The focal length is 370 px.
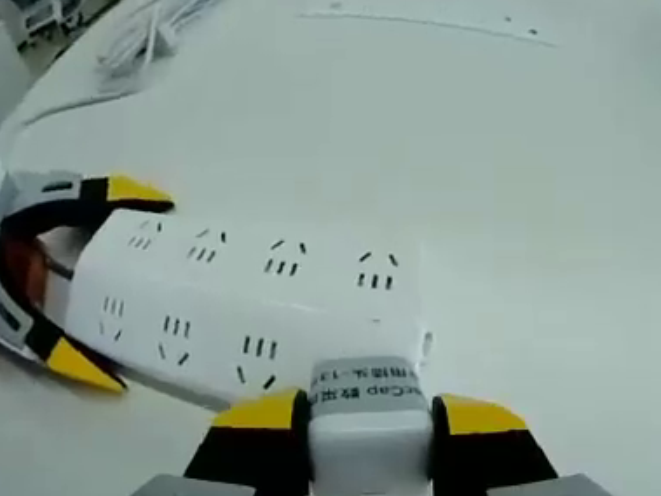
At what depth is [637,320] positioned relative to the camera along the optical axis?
16.9cm

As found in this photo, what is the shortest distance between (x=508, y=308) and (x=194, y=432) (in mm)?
187

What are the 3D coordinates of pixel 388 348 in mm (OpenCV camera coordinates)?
(25, 45, 160)

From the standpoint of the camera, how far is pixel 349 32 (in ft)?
1.120

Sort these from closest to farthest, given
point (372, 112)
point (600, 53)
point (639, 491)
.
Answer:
point (639, 491)
point (372, 112)
point (600, 53)

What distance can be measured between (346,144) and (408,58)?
129 millimetres

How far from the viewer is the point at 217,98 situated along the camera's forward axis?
11.95 inches

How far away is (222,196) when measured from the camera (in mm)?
246

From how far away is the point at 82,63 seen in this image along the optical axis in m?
0.409

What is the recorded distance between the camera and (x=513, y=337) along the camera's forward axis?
0.180m

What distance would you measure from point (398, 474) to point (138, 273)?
170 millimetres

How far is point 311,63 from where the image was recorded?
12.40 inches

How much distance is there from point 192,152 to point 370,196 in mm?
147

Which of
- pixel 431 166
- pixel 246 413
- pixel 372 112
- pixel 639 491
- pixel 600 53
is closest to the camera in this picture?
pixel 246 413

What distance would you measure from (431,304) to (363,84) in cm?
19.7

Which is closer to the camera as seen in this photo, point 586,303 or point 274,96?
point 586,303

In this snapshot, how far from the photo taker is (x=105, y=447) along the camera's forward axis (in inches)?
6.69

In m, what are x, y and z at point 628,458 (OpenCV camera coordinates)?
(0.163, 0.123, 0.131)

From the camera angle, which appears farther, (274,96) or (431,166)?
(274,96)

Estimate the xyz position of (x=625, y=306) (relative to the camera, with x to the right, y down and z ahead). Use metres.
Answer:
(0.183, 0.039, 0.175)

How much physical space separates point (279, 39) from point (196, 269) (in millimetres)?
281

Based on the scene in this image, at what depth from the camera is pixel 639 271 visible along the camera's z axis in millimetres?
184

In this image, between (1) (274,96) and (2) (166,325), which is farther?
(1) (274,96)
